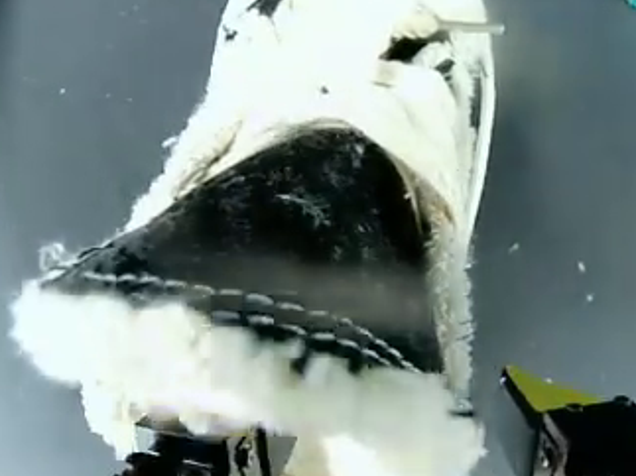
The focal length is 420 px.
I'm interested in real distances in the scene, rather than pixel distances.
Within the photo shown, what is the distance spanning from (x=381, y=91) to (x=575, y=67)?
12.6 cm

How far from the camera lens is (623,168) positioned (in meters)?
0.153

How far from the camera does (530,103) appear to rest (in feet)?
0.498

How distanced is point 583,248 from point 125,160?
0.701ft

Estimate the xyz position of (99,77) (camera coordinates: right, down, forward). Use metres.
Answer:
(-0.105, -0.072, 0.165)

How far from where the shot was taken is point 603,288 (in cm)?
16.6

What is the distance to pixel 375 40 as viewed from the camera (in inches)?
3.31

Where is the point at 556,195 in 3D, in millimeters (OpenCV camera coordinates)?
(103, -19, 159)

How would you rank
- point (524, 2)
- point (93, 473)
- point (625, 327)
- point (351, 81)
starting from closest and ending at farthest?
point (351, 81)
point (524, 2)
point (625, 327)
point (93, 473)

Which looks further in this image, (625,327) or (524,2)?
(625,327)

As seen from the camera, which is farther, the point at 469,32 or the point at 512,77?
the point at 512,77

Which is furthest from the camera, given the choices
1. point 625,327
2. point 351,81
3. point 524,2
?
point 625,327

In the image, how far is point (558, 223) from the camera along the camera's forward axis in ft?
0.531

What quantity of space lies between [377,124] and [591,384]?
0.197 meters

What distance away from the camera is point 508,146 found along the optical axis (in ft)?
0.514

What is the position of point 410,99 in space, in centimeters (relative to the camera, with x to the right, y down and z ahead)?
(1.9, -3.0, 8.6)

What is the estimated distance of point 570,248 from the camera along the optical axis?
0.538ft

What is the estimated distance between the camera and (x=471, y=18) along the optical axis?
0.106 meters

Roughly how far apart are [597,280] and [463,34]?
0.451ft

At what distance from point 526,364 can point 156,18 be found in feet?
0.780

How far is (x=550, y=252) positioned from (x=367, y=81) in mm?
132

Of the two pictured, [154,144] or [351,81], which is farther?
[154,144]

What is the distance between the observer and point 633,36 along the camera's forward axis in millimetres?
138
